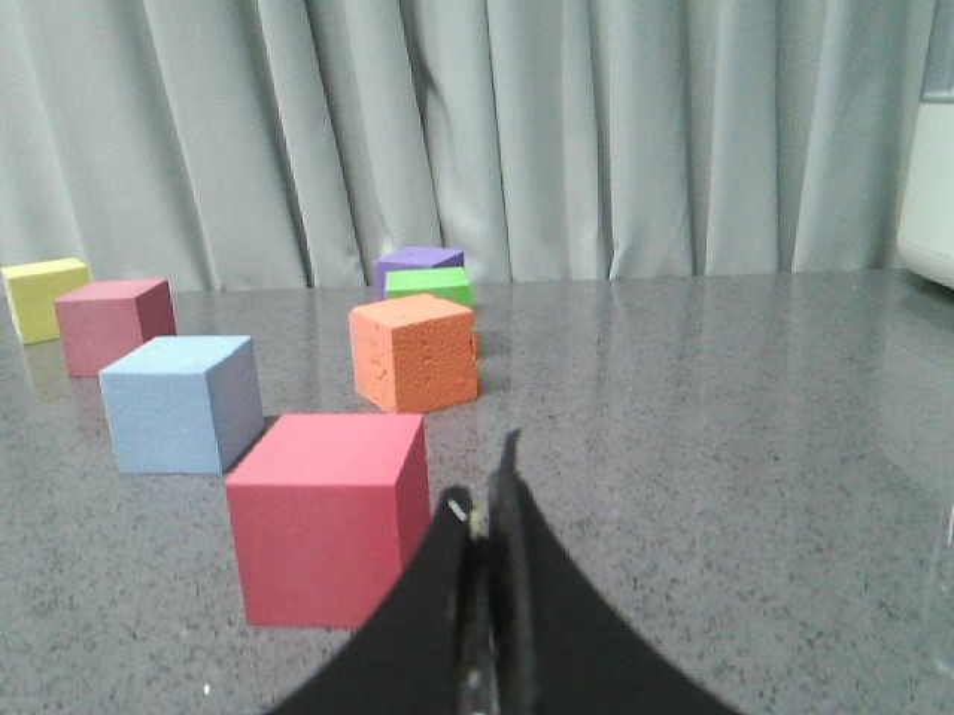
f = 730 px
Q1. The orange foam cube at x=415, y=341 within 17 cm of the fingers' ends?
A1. no

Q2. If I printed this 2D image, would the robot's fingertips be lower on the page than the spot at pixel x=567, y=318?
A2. yes

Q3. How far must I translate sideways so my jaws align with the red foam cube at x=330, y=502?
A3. left 5.4 cm

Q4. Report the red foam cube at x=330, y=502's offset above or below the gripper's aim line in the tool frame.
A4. down 7.3 cm

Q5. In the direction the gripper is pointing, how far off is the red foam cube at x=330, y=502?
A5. 12.4 cm

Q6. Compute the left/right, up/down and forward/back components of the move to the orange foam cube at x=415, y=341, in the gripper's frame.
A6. left 4.0 cm, down 8.6 cm and forward 31.8 cm

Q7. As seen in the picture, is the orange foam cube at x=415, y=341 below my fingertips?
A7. no

